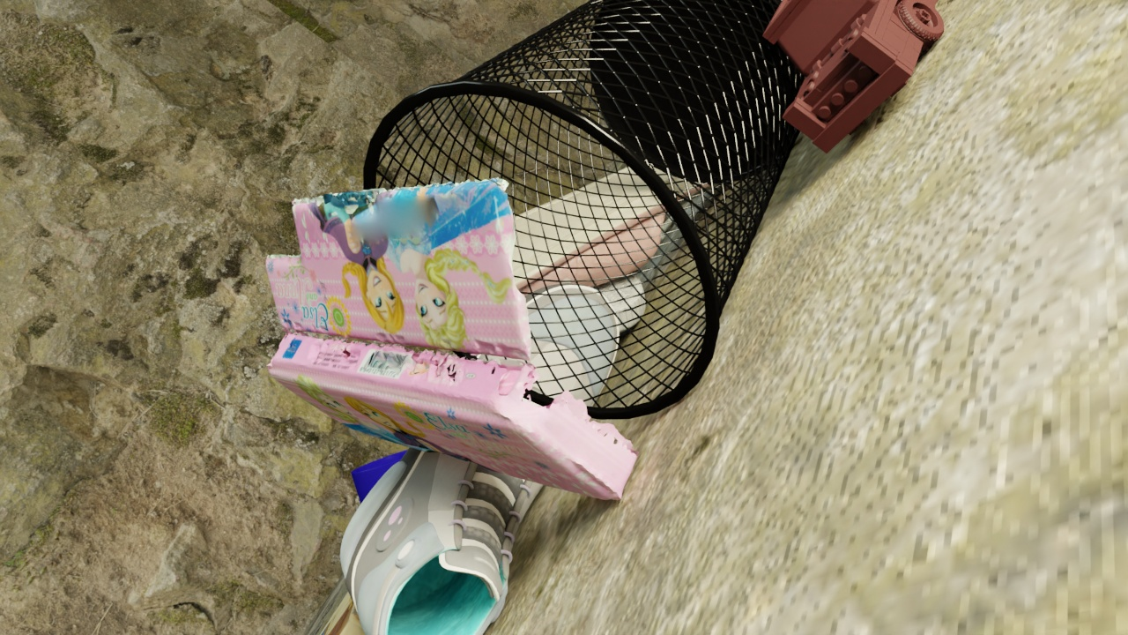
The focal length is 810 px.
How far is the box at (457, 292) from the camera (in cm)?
40.6
